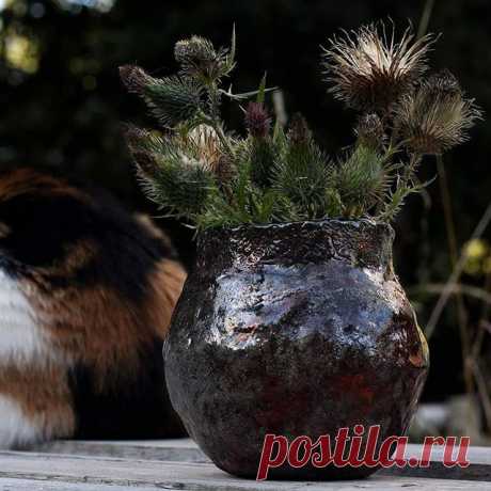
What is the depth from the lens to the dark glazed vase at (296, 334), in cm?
134.4
